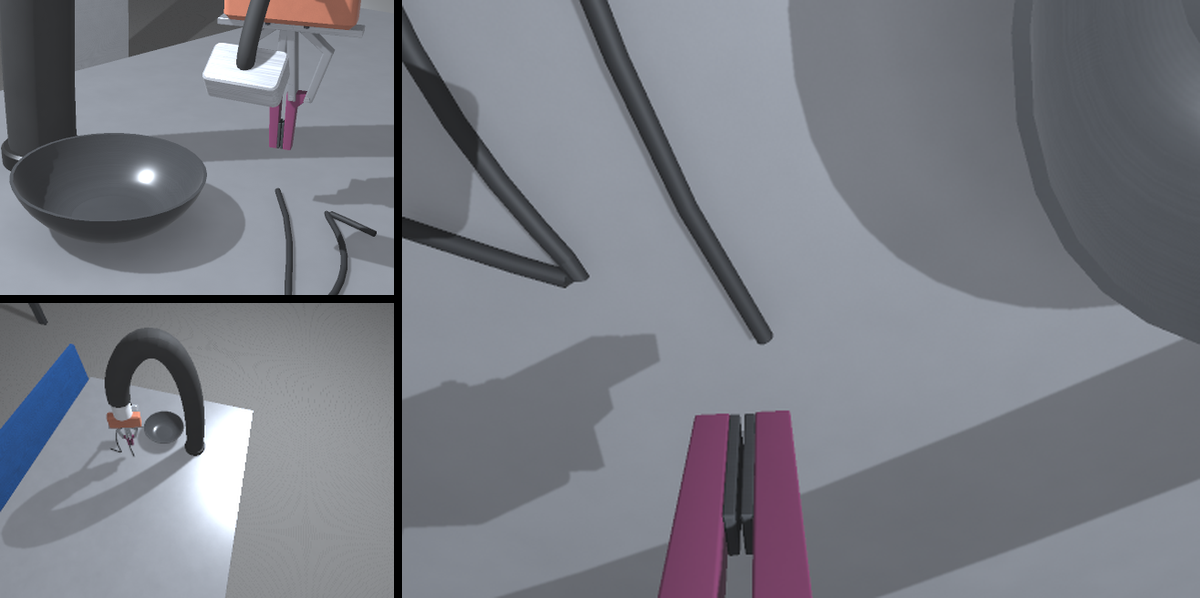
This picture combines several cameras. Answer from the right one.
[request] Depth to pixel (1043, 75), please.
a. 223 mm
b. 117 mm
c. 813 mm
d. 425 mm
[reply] b
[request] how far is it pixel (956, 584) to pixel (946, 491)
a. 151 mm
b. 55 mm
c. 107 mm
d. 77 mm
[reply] d
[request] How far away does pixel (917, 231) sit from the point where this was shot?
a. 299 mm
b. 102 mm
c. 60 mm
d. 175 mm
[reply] d
